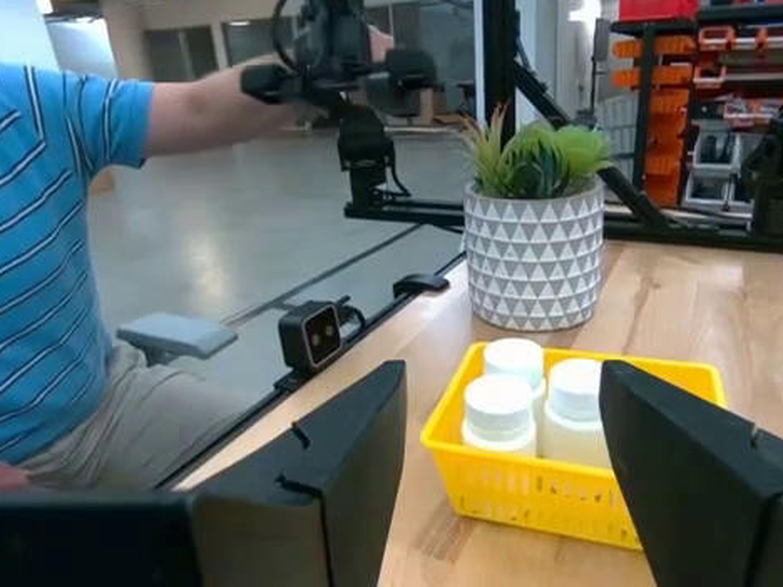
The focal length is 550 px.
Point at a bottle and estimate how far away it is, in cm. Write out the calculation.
Position in the image: (497, 425)
Opposite edges: (499, 375), (499, 450)
Size in pixels = 450 - 375 = 75 px
Physical size ≈ 4.0 cm
Depth = focal length × physical size / size in pixels = 550 × 4.0 / 75 = 29.3 cm
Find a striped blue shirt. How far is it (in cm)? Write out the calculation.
Position in the image: (20, 127)
Opposite edges: (31, 69), (31, 454)
Size in pixels = 454 - 69 = 385 px
Physical size ≈ 36.0 cm
Depth = focal length × physical size / size in pixels = 550 × 36.0 / 385 = 51.4 cm
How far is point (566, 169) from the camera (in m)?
0.477
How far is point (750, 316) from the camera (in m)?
0.508
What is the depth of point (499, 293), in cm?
50.2
